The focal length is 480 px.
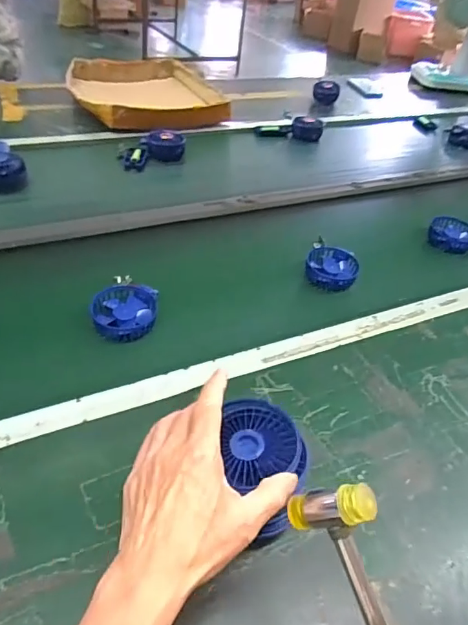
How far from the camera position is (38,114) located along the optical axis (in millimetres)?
1198

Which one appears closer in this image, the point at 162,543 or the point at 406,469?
the point at 162,543

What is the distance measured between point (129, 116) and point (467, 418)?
3.167 feet

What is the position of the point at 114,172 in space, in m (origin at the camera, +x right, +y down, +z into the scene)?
(-0.264, -0.310, 1.053)

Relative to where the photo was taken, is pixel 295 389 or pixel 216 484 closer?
pixel 216 484

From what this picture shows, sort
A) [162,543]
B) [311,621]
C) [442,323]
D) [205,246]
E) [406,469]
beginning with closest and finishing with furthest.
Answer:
[162,543]
[311,621]
[406,469]
[442,323]
[205,246]

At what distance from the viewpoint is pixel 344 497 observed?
1.022 feet

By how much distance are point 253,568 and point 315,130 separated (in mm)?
1097

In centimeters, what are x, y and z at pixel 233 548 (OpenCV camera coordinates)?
(0.0, 15.3, 30.8)

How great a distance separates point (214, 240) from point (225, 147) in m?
0.39

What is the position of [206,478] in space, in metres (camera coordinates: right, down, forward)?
(-0.019, 0.112, 0.320)

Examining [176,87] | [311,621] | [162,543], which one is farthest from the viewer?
[176,87]

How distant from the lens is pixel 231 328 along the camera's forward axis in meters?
0.96

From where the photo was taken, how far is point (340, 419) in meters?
0.56

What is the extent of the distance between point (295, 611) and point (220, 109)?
1.15 meters

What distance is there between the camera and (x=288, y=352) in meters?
0.64

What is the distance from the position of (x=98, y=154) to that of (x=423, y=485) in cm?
88.1

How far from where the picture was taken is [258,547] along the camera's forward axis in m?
0.44

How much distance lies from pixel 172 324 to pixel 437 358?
491mm

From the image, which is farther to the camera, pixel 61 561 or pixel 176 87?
pixel 176 87

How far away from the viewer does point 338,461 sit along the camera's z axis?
518 millimetres

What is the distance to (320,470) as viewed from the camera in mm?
509

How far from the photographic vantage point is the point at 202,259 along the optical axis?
0.97 metres
